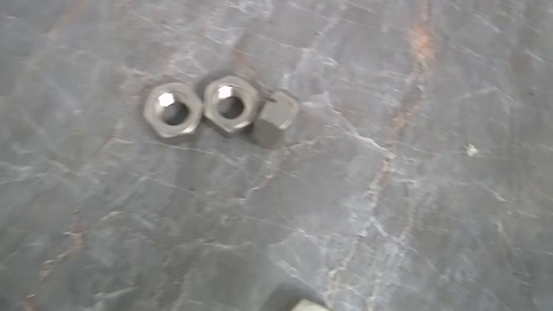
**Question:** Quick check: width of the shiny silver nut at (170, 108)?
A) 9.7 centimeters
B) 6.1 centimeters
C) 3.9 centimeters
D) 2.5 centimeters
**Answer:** D) 2.5 centimeters

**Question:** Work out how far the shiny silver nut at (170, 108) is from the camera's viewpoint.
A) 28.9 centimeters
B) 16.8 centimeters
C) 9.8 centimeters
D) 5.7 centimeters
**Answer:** B) 16.8 centimeters

